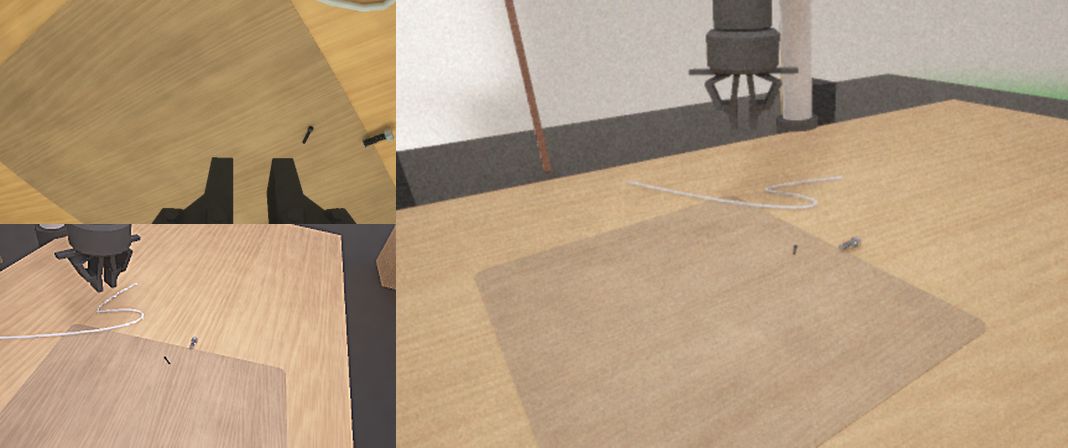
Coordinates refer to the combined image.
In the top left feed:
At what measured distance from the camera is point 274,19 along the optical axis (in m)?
0.227

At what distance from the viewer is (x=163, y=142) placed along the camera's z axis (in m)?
0.318

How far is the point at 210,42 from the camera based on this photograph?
0.245m

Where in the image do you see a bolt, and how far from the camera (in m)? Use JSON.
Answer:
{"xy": [307, 134], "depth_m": 0.288}

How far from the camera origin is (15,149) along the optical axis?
35.8 centimetres

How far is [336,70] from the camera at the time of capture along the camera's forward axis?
249 millimetres
